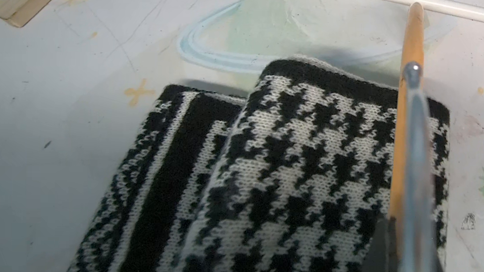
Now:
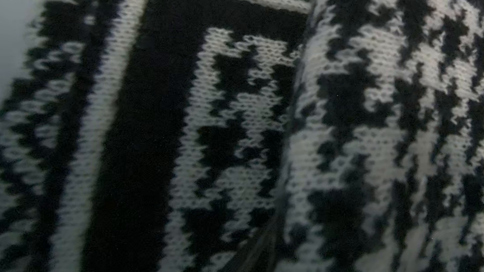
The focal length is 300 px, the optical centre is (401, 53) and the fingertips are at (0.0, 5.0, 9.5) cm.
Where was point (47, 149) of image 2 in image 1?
[132, 183]
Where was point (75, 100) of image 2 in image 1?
[149, 158]
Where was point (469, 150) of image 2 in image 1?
[333, 186]
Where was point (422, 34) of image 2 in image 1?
[295, 114]
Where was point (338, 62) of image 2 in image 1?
[240, 128]
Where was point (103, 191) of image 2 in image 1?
[144, 202]
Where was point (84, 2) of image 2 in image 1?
[164, 111]
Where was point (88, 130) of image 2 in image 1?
[150, 173]
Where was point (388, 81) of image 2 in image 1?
[262, 137]
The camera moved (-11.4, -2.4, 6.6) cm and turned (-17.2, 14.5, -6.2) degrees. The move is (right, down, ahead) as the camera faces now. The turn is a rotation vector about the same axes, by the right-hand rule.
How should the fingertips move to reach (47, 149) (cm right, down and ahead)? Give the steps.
Match in image 1: (132, 183)
Lens distortion: small, but non-square pixels can throw off triangulation
Depth ≈ 9.2 cm
Right of the camera ≈ -10.9 cm
Down from the camera ≈ 2.7 cm
From the fingertips = (right, down, depth) - fingertips = (-10.9, 2.7, 9.2) - (0.0, 5.0, 9.5) = (-10.9, -2.3, -0.3) cm
Is that point where the fingertips would close? no
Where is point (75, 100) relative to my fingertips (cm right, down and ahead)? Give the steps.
Match in image 1: (149, 158)
Lens distortion: small
Without the rotation = (149, 158) rotated by (17.2, -14.5, 6.2) degrees = (-7, 42)
Shift in x = -7 - 75 = -82 px
Pixels from centre = -7 - 401 = -408 px
Depth = (focal length · move right - pixels from centre · move ahead) / shift = (300 · (-11.4) - (-408) · 6.6) / (-82) = (-3420 - (-2692.8)) / (-82) = -727.2 / (-82) = 8.9 cm
Right of the camera = (x - centre x) · depth / focal length = (75 - 401) · 8.9 / 300 = -9.7 cm
Down from the camera = (y - centre y) · depth / focal length = (100 - 53) · 8.9 / 300 = 1.4 cm
From the fingertips = (right, down, depth) - fingertips = (-9.7, 1.4, 8.9) - (0.0, 5.0, 9.5) = (-9.7, -3.6, -0.6) cm
Is that point where the fingertips would close? no
